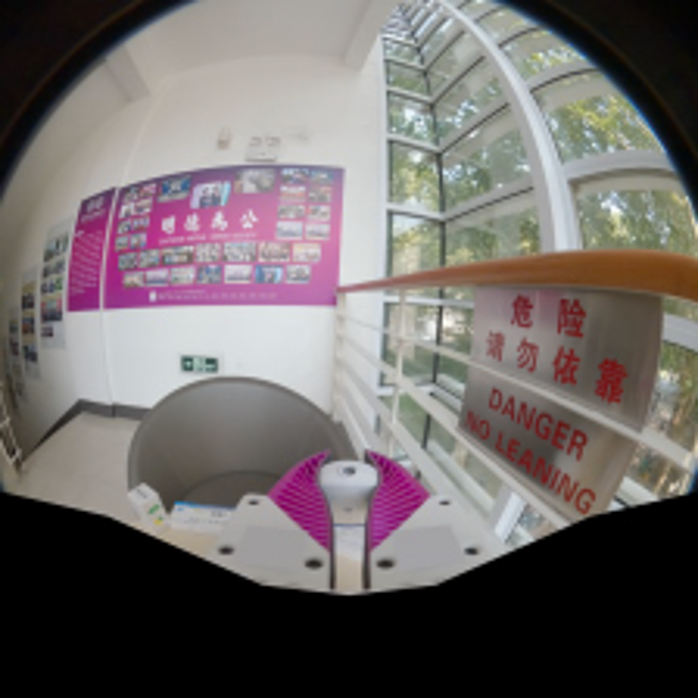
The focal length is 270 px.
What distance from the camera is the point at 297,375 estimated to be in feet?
7.064

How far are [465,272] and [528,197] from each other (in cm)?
134.8

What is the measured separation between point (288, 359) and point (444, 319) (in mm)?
1428

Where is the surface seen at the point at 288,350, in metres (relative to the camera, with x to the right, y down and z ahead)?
(-0.480, 0.020, 2.108)

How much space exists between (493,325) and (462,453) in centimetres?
222.8

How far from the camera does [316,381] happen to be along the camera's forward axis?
219.1 cm

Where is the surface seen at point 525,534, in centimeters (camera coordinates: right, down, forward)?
(126.7, 134.5, 126.5)

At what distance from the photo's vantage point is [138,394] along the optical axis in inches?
74.02

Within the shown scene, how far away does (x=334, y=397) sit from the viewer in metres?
2.149

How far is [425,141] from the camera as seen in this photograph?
204.5 centimetres

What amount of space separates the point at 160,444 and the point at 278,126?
2.454 meters

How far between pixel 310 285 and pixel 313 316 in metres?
0.243

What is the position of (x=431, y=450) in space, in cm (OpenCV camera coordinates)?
(87.1, 108.4, 266.4)

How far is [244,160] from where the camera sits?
1.710 m

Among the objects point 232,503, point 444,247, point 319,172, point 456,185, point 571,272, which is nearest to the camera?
point 571,272

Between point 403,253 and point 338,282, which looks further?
point 403,253

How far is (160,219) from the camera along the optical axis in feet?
5.397

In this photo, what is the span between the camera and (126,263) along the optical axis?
163.3 cm

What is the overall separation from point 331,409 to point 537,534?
2.007 metres

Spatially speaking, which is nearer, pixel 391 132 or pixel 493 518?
pixel 493 518

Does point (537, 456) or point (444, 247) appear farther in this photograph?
point (444, 247)

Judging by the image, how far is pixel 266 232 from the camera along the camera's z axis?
6.196ft

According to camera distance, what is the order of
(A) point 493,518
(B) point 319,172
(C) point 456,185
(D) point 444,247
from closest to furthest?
(A) point 493,518 < (B) point 319,172 < (C) point 456,185 < (D) point 444,247
